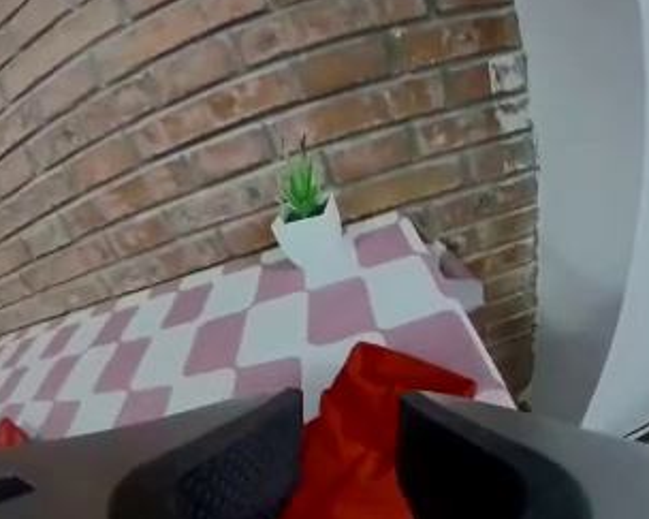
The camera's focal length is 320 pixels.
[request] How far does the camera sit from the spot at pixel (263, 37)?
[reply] Approx. 33.4 centimeters.
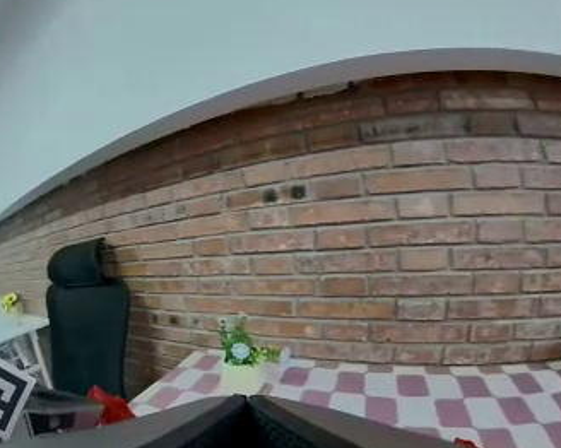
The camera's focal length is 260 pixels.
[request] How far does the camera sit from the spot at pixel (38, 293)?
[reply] Approx. 112.1 centimeters.
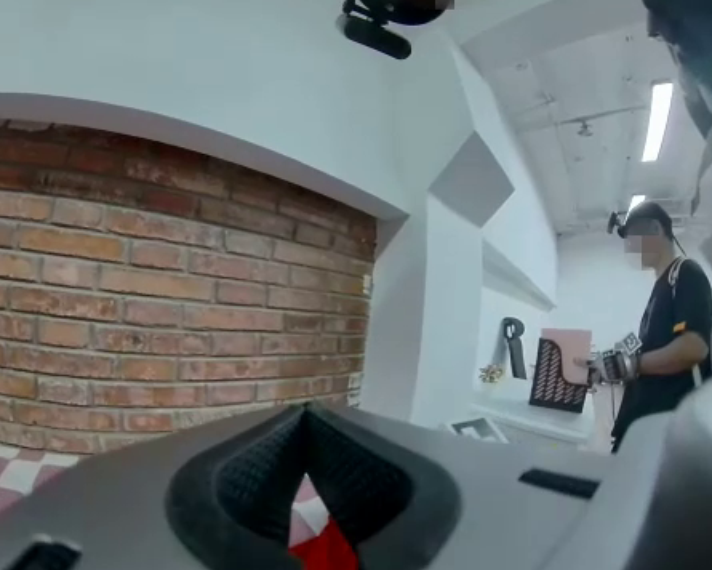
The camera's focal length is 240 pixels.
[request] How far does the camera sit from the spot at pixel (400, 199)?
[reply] Approx. 68.4 centimeters.
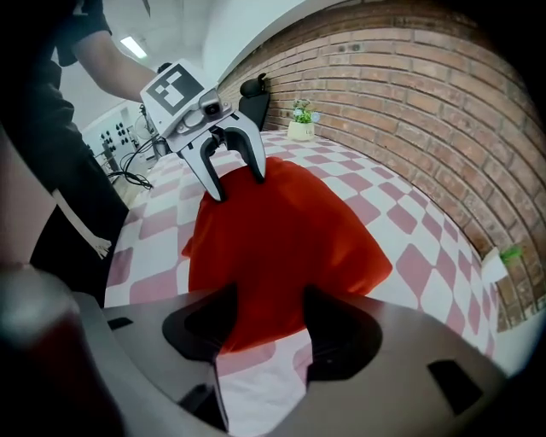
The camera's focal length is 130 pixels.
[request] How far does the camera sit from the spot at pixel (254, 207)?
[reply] Approx. 16.1 centimeters.
